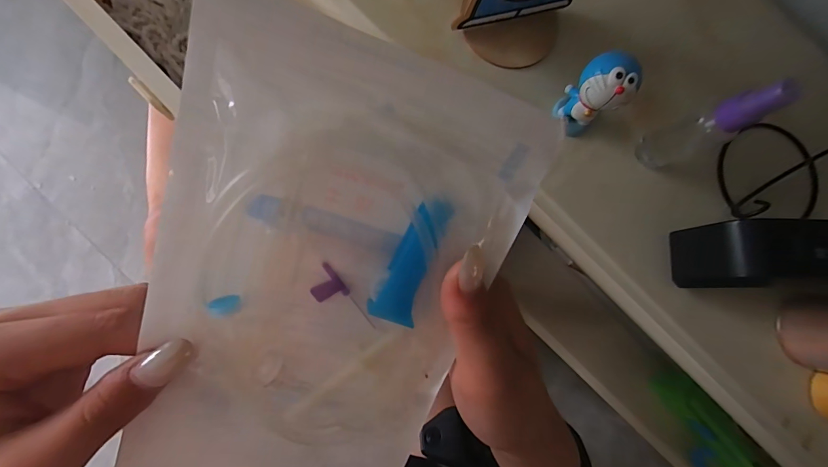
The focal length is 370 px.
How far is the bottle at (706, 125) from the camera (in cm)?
27.9
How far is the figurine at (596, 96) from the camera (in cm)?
28.9
